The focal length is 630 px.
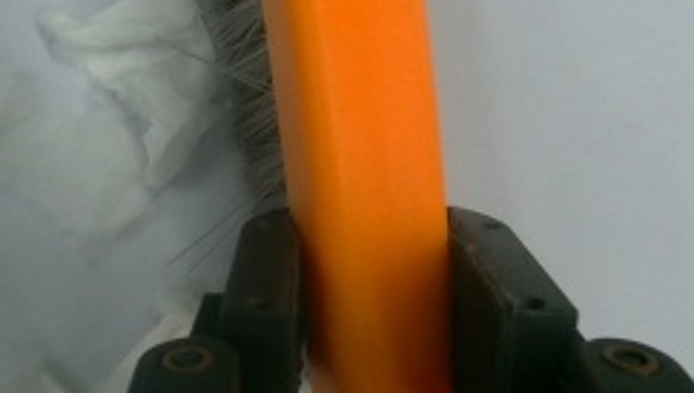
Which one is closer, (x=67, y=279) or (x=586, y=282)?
(x=67, y=279)

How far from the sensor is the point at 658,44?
0.199 meters

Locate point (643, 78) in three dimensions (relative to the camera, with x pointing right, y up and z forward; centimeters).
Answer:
(9.0, 3.6, 19.6)

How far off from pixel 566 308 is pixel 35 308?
118 mm

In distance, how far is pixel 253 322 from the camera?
7.3cm

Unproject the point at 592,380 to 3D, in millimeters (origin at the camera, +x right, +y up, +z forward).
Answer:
(27, -20, 68)

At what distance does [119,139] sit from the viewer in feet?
0.485

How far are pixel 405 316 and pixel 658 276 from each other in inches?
5.28

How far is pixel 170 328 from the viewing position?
14.8cm

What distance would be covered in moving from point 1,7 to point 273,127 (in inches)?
2.72

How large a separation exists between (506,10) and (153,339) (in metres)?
0.132

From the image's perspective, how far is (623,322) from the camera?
0.188m

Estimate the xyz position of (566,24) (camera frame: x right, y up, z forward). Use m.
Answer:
(0.064, 0.050, 0.189)

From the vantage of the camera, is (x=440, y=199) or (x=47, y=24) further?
(x=47, y=24)

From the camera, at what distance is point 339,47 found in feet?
0.285

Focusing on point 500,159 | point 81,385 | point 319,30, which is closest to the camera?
point 319,30

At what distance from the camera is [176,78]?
0.153 meters

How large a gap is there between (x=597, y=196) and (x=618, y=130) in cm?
2.1

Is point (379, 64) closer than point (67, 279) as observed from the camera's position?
Yes

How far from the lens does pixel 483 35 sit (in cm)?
18.0

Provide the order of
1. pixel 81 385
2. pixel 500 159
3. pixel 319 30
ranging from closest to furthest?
pixel 319 30 < pixel 81 385 < pixel 500 159

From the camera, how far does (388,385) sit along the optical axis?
0.295 ft
